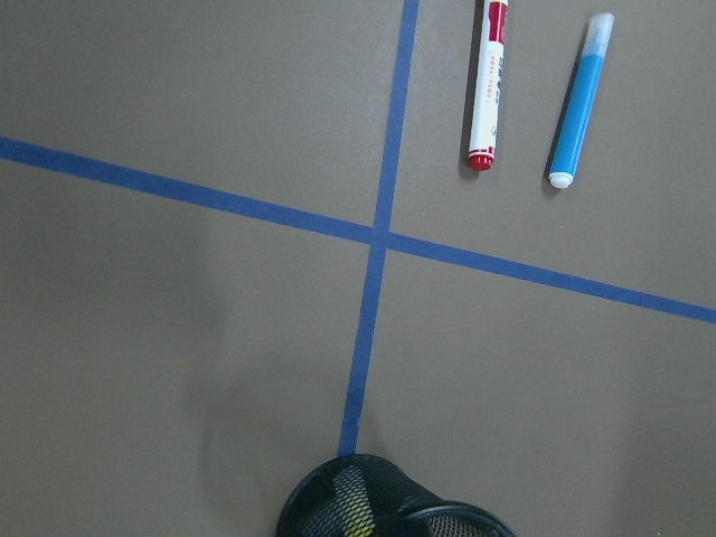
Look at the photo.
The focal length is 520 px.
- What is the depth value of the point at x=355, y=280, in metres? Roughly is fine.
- The camera is separated from the point at x=355, y=280 by 0.29 m.
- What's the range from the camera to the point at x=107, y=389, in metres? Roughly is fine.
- The estimated depth of the point at x=107, y=389 from the camera is 0.24 m.
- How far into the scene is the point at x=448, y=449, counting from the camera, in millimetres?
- The camera sees the point at x=448, y=449 at a depth of 298 mm.
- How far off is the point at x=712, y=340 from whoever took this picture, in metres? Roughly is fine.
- In camera coordinates, the point at x=712, y=340 has a depth of 0.38 m.
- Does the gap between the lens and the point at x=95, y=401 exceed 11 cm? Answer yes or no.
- Yes.
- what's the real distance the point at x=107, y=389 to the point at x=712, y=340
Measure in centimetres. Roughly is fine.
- From the point at x=107, y=389 to the point at x=712, y=340 it is 40 cm.
